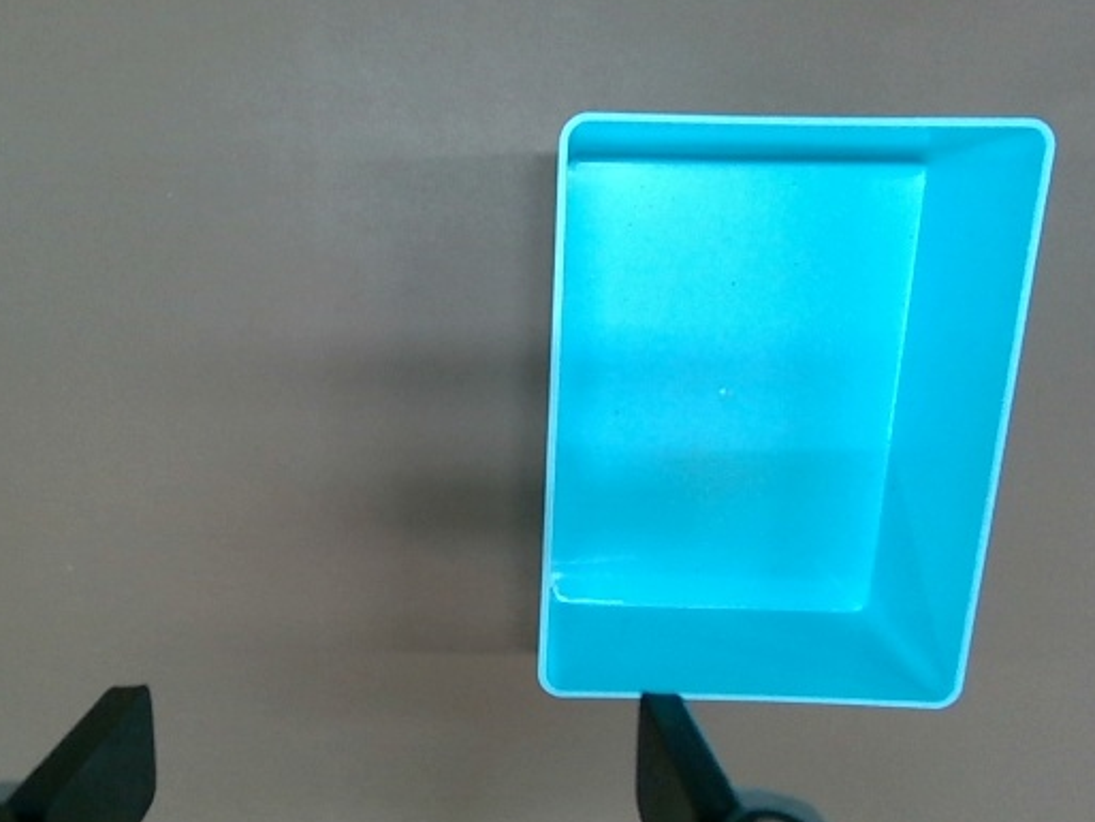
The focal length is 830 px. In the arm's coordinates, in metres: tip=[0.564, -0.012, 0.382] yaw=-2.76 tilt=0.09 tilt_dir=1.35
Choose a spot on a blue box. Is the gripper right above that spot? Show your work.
Blue box: at (790, 297)
Spot straight below the gripper: (466, 392)
Gap right in the picture: about 0.204 m
Gap up in the picture: about 0.059 m
Picture right, in the arm's axes = (cos(yaw), sin(yaw)) = (cos(-2.76), sin(-2.76)) = (-0.928, -0.372)
Picture up, in the arm's axes = (-sin(yaw), cos(yaw)) = (0.372, -0.928)
Move = gap right * picture right + gap up * picture up = 0.204 * (-0.928, -0.372) + 0.059 * (0.372, -0.928) = (-0.167, -0.131) m
New position = tip + move = (0.564, -0.012) + (-0.167, -0.131) = (0.397, -0.143) m
Distance to move = sqrt((-0.167)^2 + (-0.131)^2) = 0.212 m
Lined up (within 0.02 m)? 0.212 >= 0.02, so no
